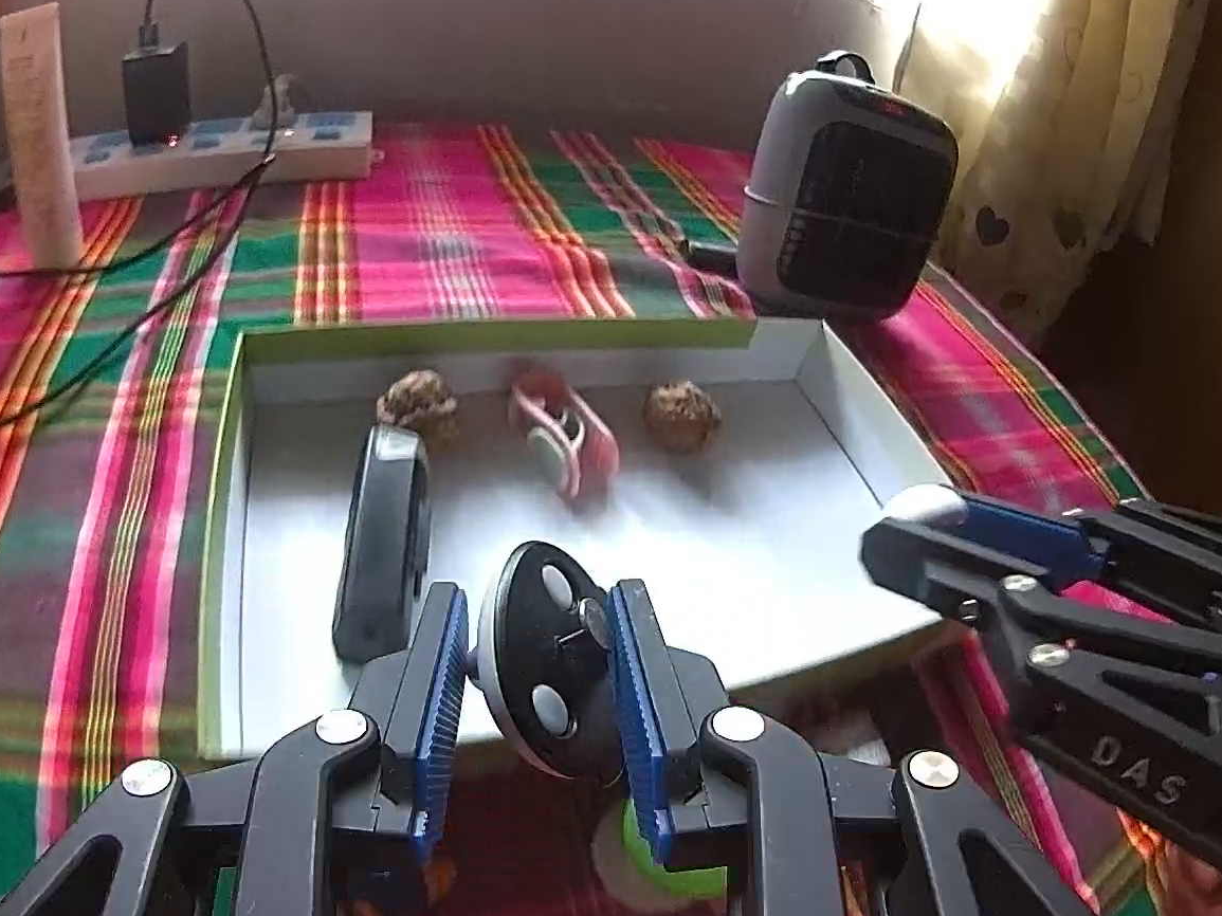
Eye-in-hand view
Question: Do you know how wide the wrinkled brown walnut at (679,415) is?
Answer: 0.028 m

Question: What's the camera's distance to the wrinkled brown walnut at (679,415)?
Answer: 0.228 m

